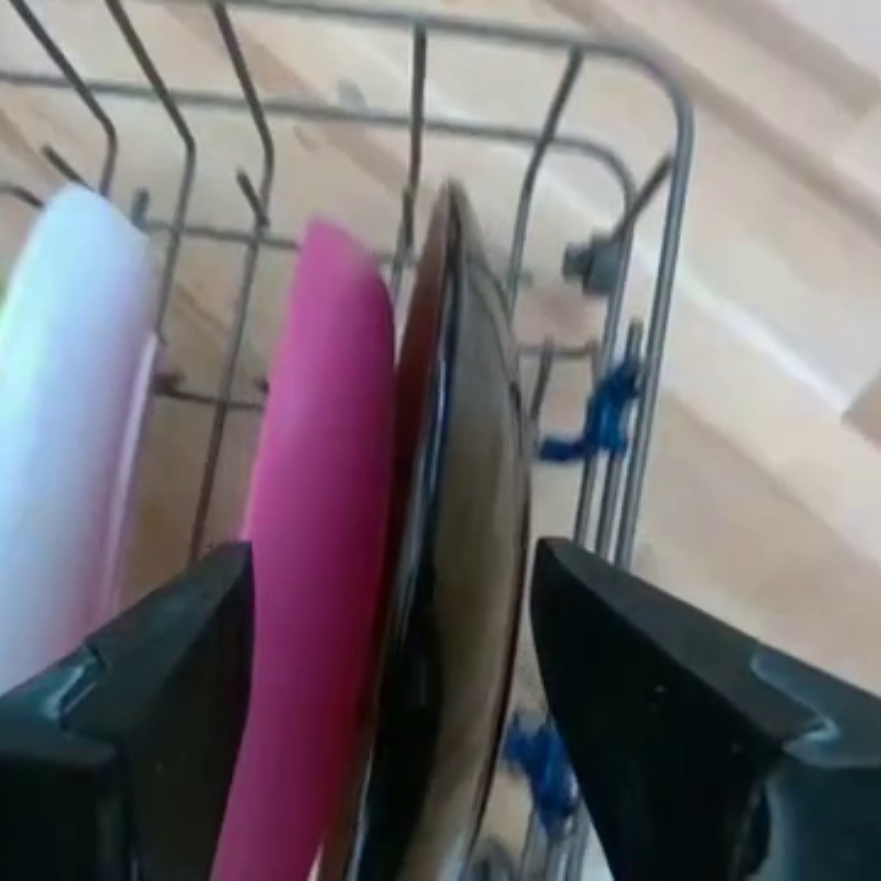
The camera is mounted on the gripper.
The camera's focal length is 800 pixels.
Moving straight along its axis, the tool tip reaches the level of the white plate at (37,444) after 54 mm.
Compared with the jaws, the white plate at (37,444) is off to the left.
